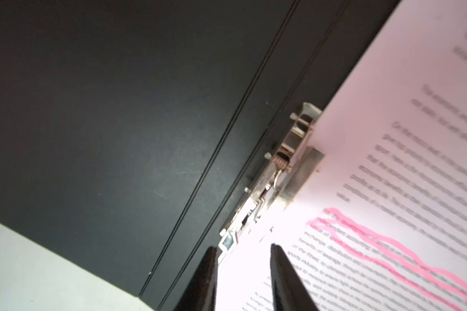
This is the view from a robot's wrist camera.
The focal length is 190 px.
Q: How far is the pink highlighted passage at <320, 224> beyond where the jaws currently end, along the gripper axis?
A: Approximately 0.030 m
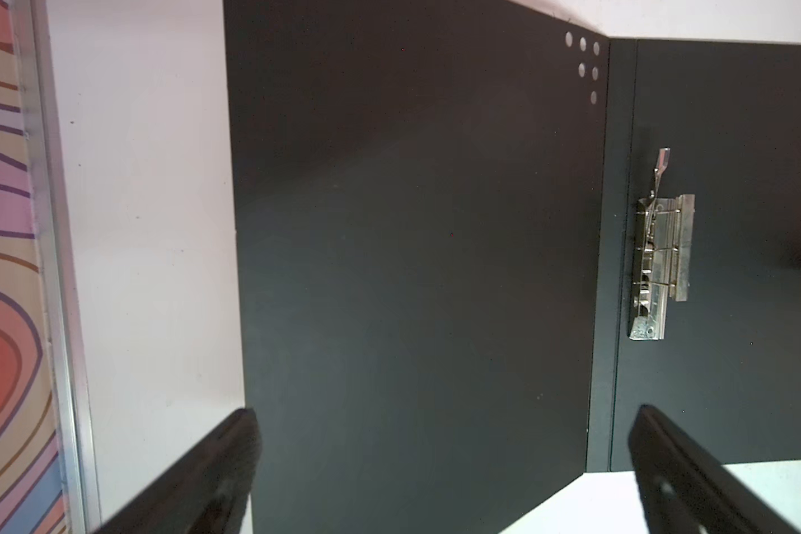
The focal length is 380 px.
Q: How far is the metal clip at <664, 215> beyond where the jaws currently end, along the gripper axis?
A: Approximately 0.184 m
